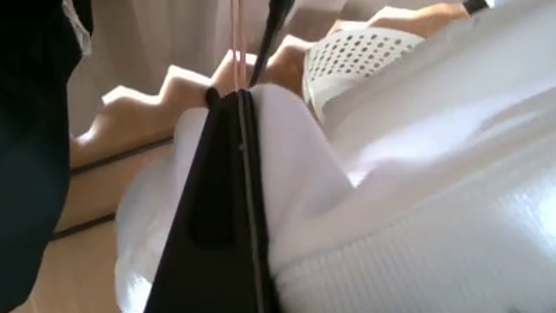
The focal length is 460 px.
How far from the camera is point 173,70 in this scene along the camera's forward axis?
1.41 metres

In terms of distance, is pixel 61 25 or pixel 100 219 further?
pixel 100 219

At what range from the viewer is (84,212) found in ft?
4.11

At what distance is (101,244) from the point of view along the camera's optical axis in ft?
4.05

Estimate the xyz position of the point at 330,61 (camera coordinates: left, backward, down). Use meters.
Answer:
(-0.148, -1.352, -0.281)

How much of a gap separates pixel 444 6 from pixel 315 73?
2.029ft

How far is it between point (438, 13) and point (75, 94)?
4.172 ft

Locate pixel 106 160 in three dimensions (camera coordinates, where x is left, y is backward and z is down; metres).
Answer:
(0.503, -1.292, 0.012)

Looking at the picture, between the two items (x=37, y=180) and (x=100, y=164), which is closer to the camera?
(x=37, y=180)

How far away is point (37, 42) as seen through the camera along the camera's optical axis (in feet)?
1.40

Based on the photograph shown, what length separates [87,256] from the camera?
4.000 feet

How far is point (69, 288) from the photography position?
1187mm

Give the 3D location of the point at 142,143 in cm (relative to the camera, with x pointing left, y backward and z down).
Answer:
(40.7, -133.5, -3.9)

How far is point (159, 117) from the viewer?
4.490 feet

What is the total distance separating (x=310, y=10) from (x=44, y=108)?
1.00 m

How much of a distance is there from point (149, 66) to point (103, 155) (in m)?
0.33

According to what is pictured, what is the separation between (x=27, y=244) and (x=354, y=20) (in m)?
1.23

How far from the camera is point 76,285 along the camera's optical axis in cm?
119.3

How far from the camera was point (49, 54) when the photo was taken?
0.46m

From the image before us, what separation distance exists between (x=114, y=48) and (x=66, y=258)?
1.928ft
